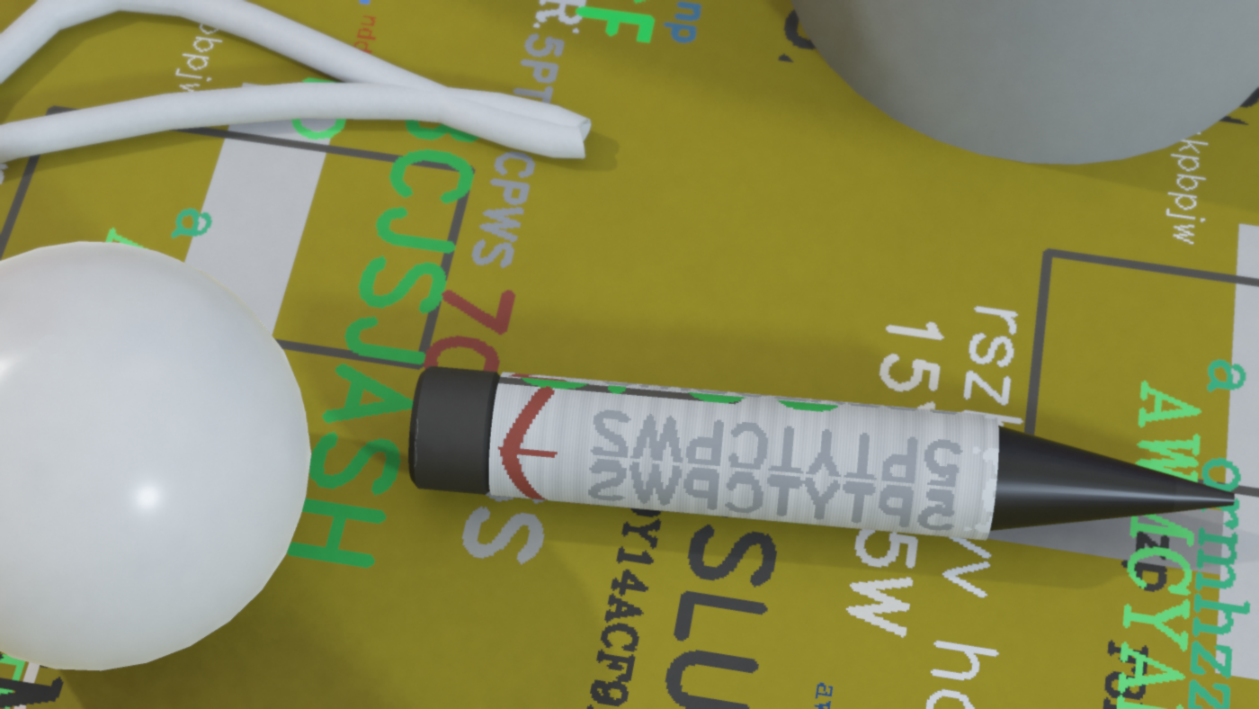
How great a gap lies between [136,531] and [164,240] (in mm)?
87

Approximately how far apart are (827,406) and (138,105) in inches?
4.80

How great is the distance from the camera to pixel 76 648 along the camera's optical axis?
0.300 m

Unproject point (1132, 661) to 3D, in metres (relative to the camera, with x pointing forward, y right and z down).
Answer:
(0.330, 0.070, 0.043)

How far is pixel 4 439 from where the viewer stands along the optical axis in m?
0.288

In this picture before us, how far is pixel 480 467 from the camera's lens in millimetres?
332

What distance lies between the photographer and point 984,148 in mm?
374

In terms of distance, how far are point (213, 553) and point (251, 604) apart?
39 millimetres

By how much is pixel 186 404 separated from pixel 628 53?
4.75 inches

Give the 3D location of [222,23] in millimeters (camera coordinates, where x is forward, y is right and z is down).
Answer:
(384, -66, -54)

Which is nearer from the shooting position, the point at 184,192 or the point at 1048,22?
the point at 1048,22

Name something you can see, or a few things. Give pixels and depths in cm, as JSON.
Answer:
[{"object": "marker", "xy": [766, 457], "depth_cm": 32.8}]

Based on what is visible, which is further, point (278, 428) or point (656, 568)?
point (656, 568)

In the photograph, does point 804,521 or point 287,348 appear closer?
point 804,521

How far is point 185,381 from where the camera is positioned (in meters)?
0.294

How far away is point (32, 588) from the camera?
0.292 meters

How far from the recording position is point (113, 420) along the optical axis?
0.948 ft

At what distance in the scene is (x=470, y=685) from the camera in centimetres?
32.9
